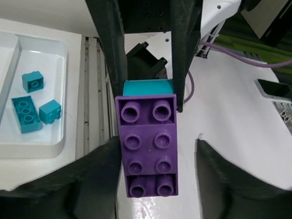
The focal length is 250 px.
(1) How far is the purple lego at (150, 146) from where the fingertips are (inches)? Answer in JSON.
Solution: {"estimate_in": 0.5}
